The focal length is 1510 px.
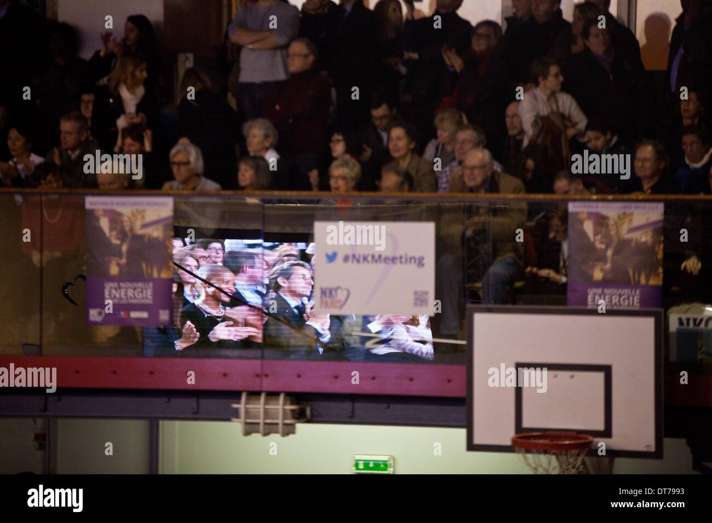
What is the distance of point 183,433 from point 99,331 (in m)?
1.47

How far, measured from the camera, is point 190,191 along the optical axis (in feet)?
41.3

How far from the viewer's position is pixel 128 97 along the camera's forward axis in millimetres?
12836

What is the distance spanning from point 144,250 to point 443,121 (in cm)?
270

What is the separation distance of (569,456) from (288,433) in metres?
2.37

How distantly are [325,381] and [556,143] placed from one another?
2708 mm

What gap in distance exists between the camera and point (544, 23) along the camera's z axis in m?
12.3

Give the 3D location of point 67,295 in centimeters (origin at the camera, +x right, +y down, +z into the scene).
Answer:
(-240, 28, 1254)

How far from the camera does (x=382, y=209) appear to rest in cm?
1225

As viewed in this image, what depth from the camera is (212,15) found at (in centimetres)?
1273

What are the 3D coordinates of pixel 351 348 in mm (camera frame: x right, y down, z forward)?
(-38, 705, 12242)

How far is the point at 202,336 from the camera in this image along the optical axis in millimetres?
12391

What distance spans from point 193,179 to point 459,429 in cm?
307

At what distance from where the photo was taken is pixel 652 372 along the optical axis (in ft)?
37.6

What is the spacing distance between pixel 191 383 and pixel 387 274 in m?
1.87

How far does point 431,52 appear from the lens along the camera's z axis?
491 inches

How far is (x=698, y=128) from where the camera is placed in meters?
12.1
